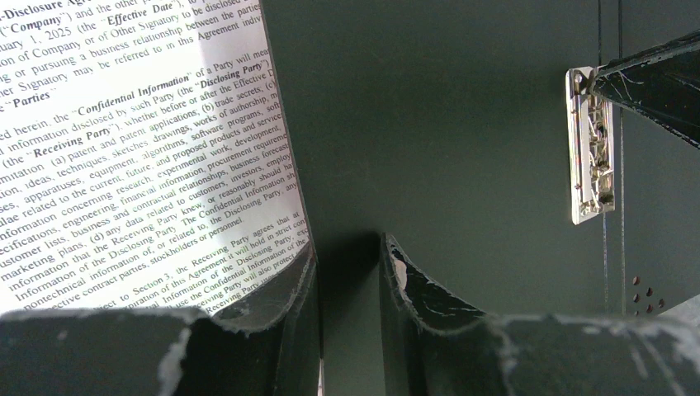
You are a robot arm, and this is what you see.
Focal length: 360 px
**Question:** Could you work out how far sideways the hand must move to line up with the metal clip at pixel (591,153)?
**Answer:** right: 15.6 centimeters

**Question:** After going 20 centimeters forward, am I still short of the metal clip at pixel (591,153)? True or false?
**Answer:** false

